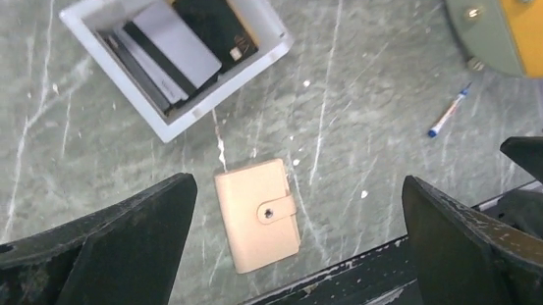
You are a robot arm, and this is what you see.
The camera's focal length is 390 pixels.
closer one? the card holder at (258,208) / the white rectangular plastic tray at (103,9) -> The white rectangular plastic tray sits closer.
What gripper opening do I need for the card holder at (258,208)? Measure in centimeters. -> I'd say 7.7 centimeters.
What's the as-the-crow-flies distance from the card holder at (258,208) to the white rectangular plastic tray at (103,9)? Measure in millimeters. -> Around 230 millimeters, point to point.
